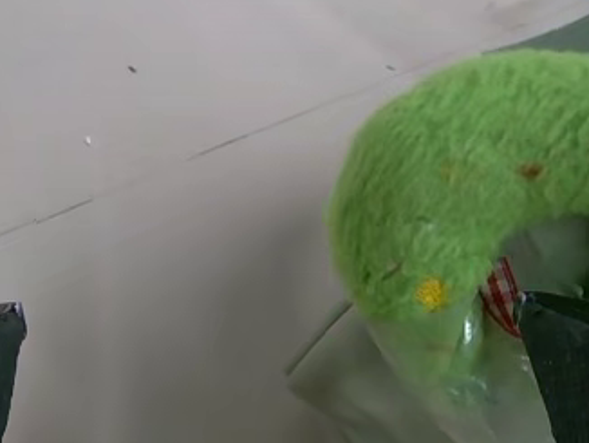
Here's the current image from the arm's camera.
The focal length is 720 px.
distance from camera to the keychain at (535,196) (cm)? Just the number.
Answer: 11.4
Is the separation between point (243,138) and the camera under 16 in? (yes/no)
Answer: yes
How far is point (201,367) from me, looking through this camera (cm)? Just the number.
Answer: 20.2
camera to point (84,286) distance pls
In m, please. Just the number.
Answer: 0.209
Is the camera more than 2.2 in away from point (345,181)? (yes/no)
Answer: yes
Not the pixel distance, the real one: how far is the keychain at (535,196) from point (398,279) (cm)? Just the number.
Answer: 2.4
